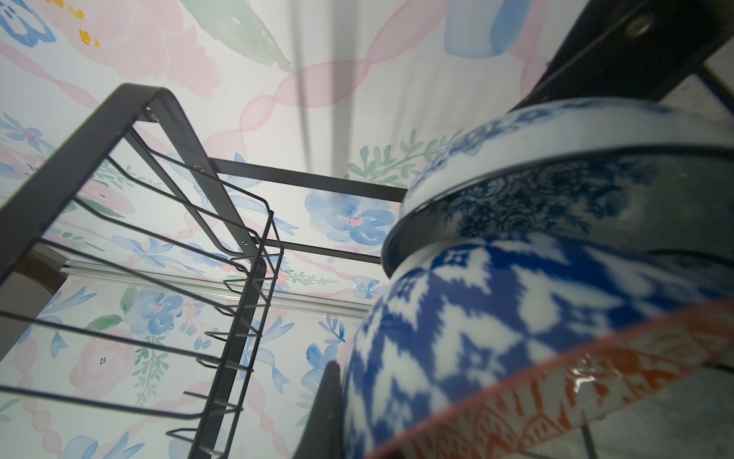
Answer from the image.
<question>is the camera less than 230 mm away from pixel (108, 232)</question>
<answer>No</answer>
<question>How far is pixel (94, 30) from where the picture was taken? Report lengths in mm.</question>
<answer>Looks like 219 mm.</answer>
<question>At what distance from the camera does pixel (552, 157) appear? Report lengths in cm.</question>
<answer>About 6.3 cm from the camera.</answer>
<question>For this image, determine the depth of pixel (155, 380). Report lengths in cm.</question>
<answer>I'd say 62.1 cm.</answer>
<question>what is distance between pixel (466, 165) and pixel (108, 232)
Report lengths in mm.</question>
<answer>About 744 mm apart.</answer>
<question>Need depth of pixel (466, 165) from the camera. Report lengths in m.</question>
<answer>Around 0.077 m.</answer>
